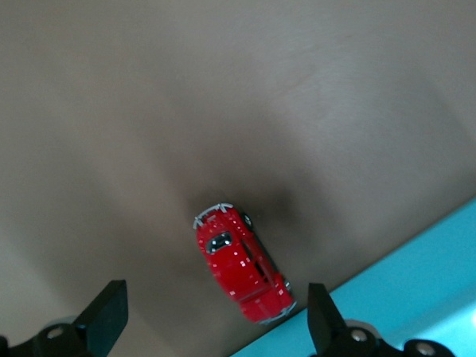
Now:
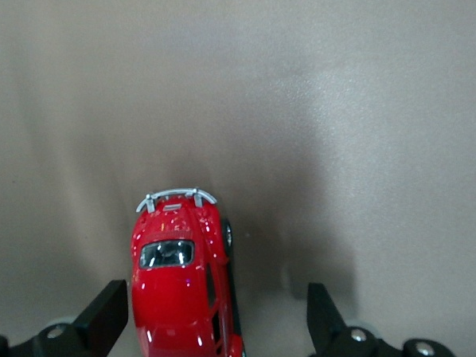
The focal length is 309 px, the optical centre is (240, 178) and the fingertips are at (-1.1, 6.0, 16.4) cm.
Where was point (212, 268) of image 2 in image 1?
[244, 241]
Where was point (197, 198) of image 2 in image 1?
[221, 208]
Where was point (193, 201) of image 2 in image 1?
[220, 210]
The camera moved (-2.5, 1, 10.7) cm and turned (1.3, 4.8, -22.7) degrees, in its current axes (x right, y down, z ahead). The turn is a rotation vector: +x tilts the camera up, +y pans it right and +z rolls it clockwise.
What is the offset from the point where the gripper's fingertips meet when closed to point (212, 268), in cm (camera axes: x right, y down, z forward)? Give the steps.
In image 1: (244, 241)
Lens distortion: small
Corrected for the turn = (244, 241) rotated by (-1.3, -4.8, 22.7) degrees = (192, 240)
Disparity in y = 240 - 268 = -28 px
Pixels from centre = 240 - 178 = 62 px
Depth = (focal length * move down - pixels from centre * move ahead) / disparity = (309 * 1 - 62 * 10.7) / (-28) = (309 - 663.4) / (-28) = -354.4 / (-28) = 12.7 cm
Right of the camera = (x - centre x) * depth / focal length = (212 - 240) * 12.7 / 309 = -1.2 cm
Down from the camera = (y - centre y) * depth / focal length = (268 - 178) * 12.7 / 309 = 3.7 cm
Offset = (right, down, depth) - fingertips = (-1.2, 3.7, 12.7) - (-1.1, 6.0, 16.4) = (-0.1, -2.3, -3.7) cm
Between the fingers? no
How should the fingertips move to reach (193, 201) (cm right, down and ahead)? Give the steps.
In image 1: (220, 210)
Lens distortion: small
Corrected for the turn = (220, 210) rotated by (-1.3, -4.8, 22.7) degrees = (182, 202)
Disparity in x = 182 - 193 = -11 px
Pixels from centre = 182 - 240 = -58 px
Depth = (focal length * move right - pixels from centre * move ahead) / disparity = (309 * (-2.5) - (-58) * 10.7) / (-11) = (-772.5 - (-620.6)) / (-11) = -151.9 / (-11) = 13.8 cm
Right of the camera = (x - centre x) * depth / focal length = (193 - 240) * 13.8 / 309 = -2.1 cm
Down from the camera = (y - centre y) * depth / focal length = (201 - 178) * 13.8 / 309 = 1.0 cm
Offset = (right, down, depth) - fingertips = (-2.1, 1.0, 13.8) - (-1.1, 6.0, 16.4) = (-1.0, -5.0, -2.6) cm
Between the fingers? no
